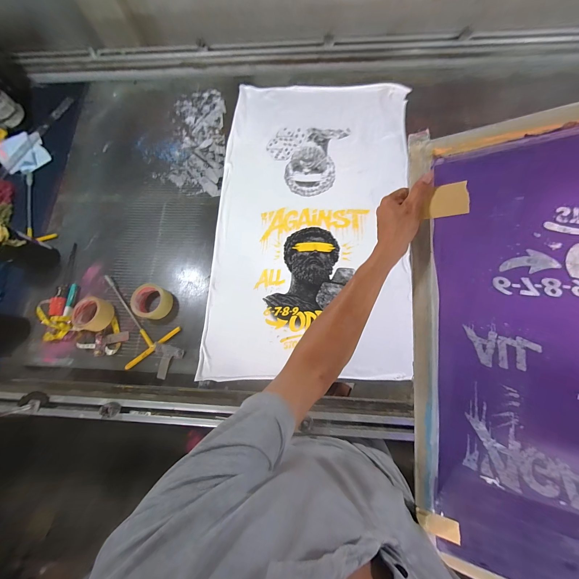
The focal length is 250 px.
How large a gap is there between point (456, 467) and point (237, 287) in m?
0.619

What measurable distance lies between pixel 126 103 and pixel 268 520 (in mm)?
1259

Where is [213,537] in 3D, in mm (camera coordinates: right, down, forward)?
(-59, 193, 193)

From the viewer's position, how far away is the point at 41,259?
71.2cm

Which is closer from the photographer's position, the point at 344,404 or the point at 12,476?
the point at 344,404

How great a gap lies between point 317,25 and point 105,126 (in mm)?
1121

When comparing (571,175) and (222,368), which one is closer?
(571,175)

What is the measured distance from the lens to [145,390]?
25.59 inches

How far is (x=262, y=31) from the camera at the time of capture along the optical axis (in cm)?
123.7

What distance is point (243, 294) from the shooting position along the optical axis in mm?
720

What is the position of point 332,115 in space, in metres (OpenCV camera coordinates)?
(0.147, -0.594, 0.844)

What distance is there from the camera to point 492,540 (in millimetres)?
415

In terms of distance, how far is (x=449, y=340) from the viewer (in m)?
0.406

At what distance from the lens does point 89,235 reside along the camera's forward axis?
773 millimetres

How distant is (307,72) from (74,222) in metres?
0.967

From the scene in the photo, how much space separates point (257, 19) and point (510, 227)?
1568mm

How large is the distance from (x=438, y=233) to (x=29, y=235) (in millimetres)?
1087

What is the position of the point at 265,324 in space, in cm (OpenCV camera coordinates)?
(-6.7, 10.0, 69.6)

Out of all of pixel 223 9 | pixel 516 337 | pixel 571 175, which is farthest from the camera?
pixel 223 9

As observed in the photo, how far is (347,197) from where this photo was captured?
77.7 cm

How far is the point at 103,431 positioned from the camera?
122.7cm

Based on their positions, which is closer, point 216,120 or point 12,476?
point 216,120

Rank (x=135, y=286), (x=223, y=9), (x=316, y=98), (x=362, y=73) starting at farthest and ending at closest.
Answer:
(x=223, y=9)
(x=362, y=73)
(x=316, y=98)
(x=135, y=286)
